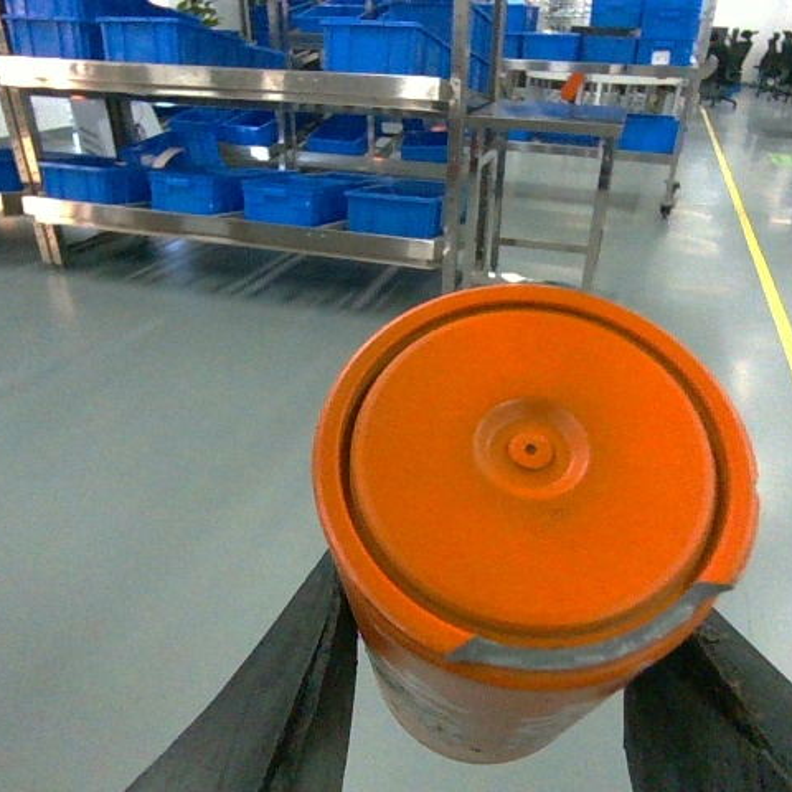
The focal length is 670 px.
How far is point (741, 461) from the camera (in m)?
0.070
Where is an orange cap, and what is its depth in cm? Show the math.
Pixel: (537, 469)
Opposite edges: (315, 475), (752, 456)
Size in pixels = √((752 - 315)² + (475 - 456)²) = 437 px
True size ≈ 4.6 cm
Depth = focal length × true size / size in pixels = 670 × 4.6 / 437 = 7.1 cm
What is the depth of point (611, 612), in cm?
6.0
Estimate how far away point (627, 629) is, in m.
0.062
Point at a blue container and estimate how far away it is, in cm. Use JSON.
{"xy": [375, 213], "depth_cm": 238.4}
